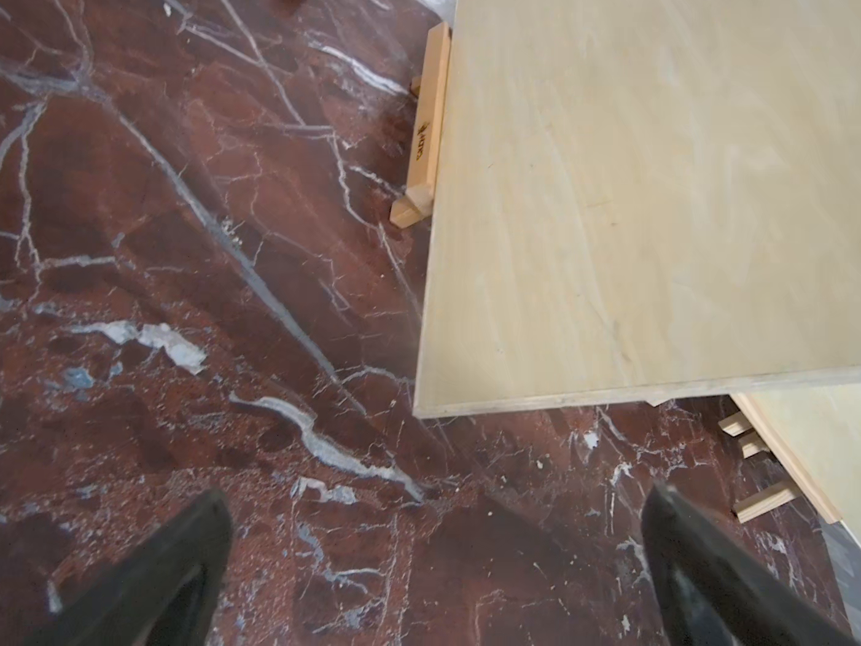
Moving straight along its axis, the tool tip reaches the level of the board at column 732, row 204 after 11.2 centimetres.
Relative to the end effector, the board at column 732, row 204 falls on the right.
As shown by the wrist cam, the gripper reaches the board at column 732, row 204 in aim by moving up.
